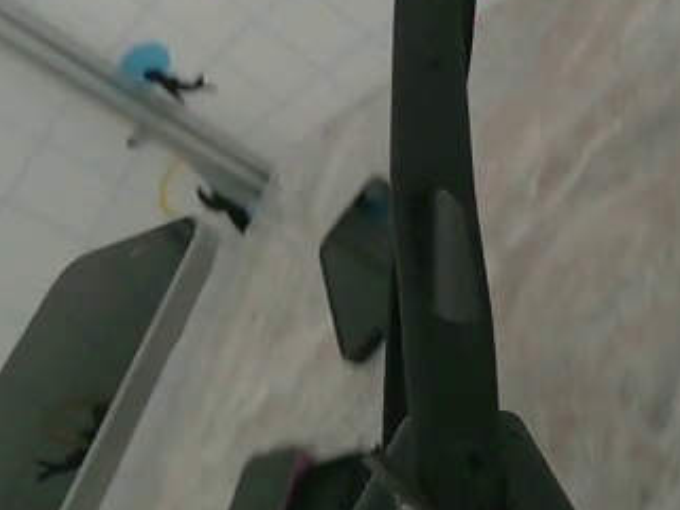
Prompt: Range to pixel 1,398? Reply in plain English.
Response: Estimated at 0.733 meters.

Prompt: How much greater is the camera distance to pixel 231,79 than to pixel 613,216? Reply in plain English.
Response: Pixel 231,79 is 0.455 meters farther back.

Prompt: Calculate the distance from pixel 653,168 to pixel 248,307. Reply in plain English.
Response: That's roughly 0.425 meters.

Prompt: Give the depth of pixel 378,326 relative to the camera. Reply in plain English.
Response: Looks like 0.482 meters.

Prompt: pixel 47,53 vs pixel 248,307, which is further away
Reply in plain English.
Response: Pixel 47,53 is more distant.

